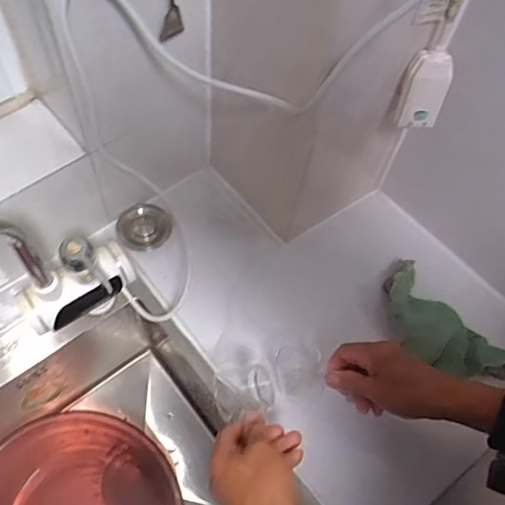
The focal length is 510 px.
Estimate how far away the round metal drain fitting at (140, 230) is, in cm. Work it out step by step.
Edges: (115, 227), (172, 227)
Real size ≈ 8.3 cm
Size in the image = 172 − 115 = 57 px
Distance = focal length × real size / size in the image = 510 × 8.3 / 57 = 74.3 cm
